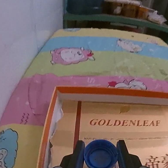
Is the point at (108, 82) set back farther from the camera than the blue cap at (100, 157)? yes
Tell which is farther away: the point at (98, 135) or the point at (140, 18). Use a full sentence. Of the two, the point at (98, 135) and the point at (140, 18), the farther is the point at (140, 18).
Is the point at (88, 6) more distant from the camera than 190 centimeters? no
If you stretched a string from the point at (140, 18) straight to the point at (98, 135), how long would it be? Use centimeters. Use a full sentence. Taking depth into account, the point at (140, 18) and the point at (98, 135) are 96.9 centimeters apart.
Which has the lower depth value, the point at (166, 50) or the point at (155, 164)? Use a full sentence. Between the point at (155, 164) and the point at (166, 50), the nearer to the camera turns out to be the point at (155, 164).
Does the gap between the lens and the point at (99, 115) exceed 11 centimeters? yes
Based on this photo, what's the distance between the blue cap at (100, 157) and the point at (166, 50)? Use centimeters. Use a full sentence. From the blue cap at (100, 157) to the point at (166, 50) it is 48.9 centimeters.
